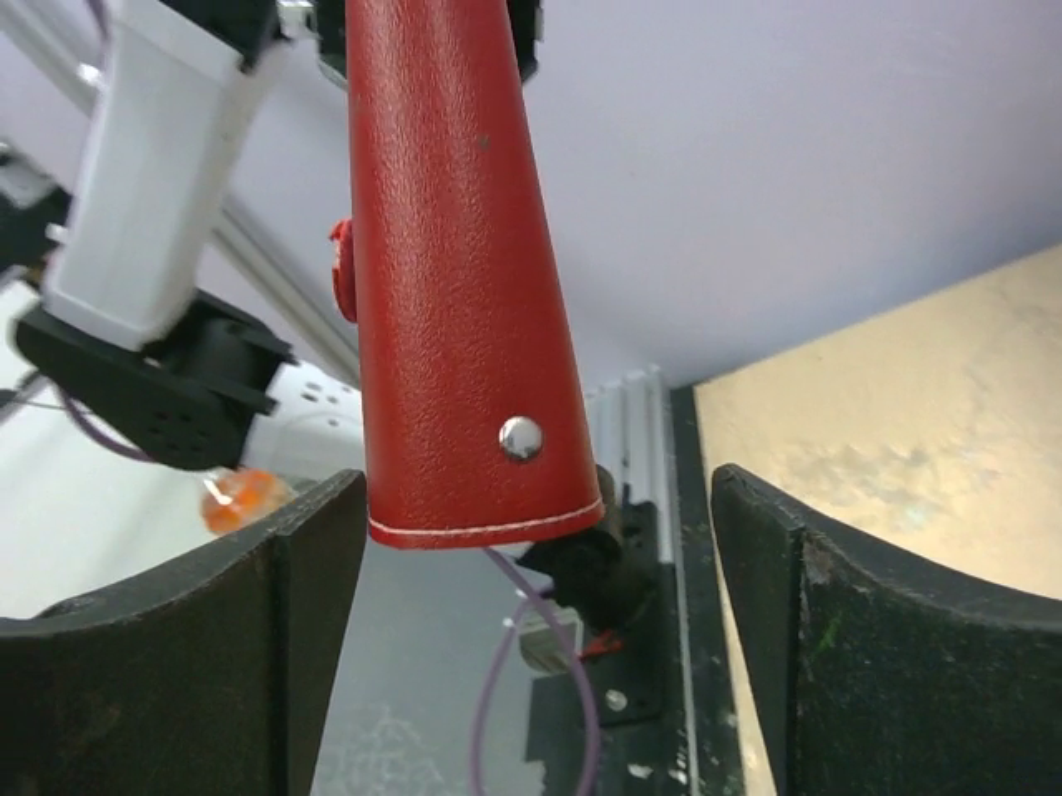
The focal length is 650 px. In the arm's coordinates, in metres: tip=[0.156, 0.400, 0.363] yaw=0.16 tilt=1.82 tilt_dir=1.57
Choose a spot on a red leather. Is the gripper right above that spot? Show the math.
Red leather: pixel (462, 324)
Spot straight below the gripper: (536, 475)
Gap right in the image ~ 0.007 m (measured parallel to the ground, though from here the point appears left of the landing spot)
Gap up in the image ~ 0.002 m
Image right, in the arm's axes = (cos(yaw), sin(yaw)) = (cos(0.16), sin(0.16)) = (0.987, 0.159)
Image up, in the arm's axes = (-sin(yaw), cos(yaw)) = (-0.159, 0.987)
Move = gap right * image right + gap up * image up = 0.007 * (0.987, 0.159) + 0.002 * (-0.159, 0.987) = (0.007, 0.003) m
New position = tip + move = (0.156, 0.400) + (0.007, 0.003) = (0.163, 0.403) m
Length of the move = sqrt(0.007**2 + 0.003**2) = 0.008 m
Lined up (within 0.02 m)? 0.008 < 0.02, so yes
